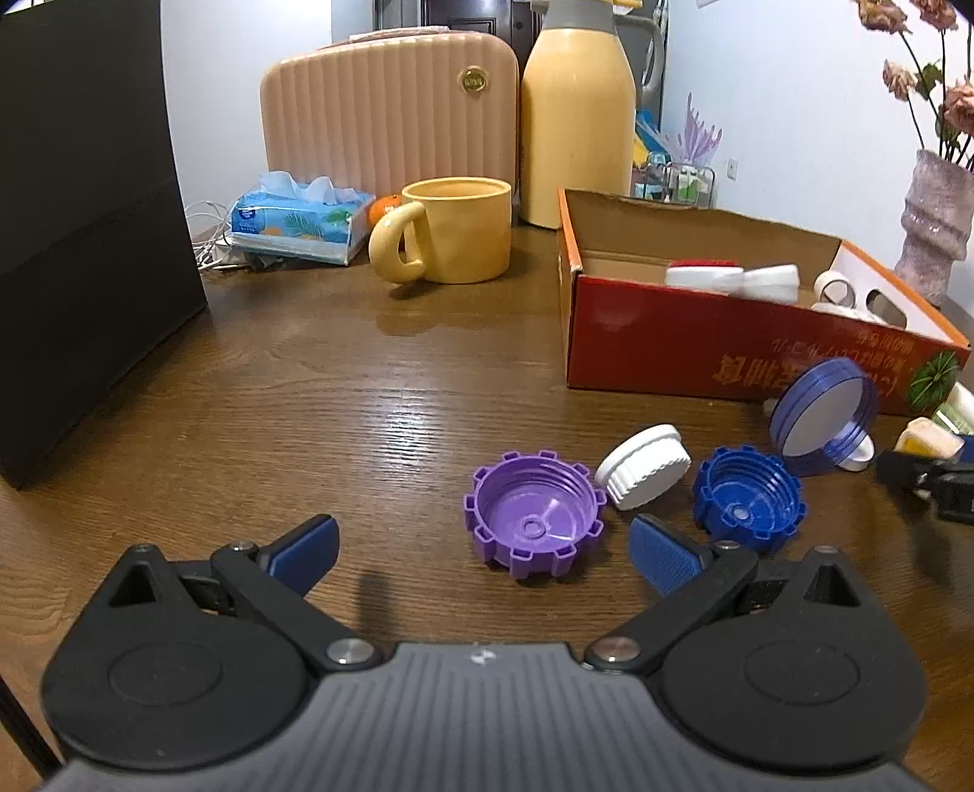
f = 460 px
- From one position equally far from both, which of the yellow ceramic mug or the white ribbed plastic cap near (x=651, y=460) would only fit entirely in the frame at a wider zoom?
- The yellow ceramic mug
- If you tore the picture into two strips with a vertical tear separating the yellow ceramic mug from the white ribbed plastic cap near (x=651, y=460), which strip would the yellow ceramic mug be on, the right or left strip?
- Left
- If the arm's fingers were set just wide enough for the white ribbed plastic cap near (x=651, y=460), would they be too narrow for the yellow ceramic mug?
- Yes
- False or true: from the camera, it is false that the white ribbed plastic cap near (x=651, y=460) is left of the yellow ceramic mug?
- True
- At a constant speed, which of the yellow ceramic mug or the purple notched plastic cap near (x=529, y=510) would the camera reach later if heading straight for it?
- The yellow ceramic mug
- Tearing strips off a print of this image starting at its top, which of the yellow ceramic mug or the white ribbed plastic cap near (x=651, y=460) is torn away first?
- The yellow ceramic mug
